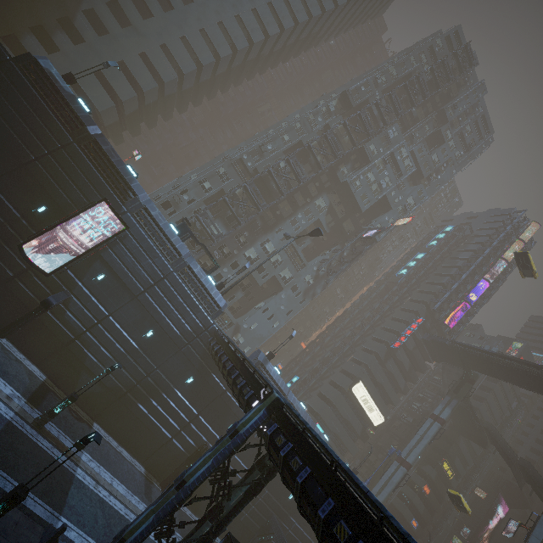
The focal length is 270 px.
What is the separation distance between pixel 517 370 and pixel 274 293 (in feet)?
121

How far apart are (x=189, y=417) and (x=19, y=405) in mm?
12458

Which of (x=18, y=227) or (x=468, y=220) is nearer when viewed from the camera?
(x=18, y=227)

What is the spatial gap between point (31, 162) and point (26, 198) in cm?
261

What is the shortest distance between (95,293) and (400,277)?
58301 millimetres

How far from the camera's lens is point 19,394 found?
16984mm

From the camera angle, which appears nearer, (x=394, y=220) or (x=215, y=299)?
(x=215, y=299)

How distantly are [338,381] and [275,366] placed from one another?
76.6 feet

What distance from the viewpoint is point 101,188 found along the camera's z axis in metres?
21.0

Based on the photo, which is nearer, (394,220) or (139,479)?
(139,479)

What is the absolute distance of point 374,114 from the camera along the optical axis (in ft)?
161

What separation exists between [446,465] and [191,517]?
55355 mm

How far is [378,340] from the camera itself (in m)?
52.2

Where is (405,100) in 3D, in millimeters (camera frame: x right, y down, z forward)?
(25880, -32901, 52250)

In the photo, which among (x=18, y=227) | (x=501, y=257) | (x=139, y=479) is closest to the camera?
(x=18, y=227)

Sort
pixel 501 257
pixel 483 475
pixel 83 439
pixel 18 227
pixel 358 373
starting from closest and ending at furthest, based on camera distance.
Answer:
1. pixel 83 439
2. pixel 18 227
3. pixel 358 373
4. pixel 501 257
5. pixel 483 475

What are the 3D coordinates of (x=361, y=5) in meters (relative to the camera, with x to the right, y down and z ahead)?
(16.81, -49.47, 50.50)

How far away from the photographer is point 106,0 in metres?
32.3

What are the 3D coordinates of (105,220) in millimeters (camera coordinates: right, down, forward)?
(-12992, -4021, 21266)

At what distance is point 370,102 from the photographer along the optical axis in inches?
1909

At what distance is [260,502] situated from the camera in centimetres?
2809

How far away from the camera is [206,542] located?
471 inches

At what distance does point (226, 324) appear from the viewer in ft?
132
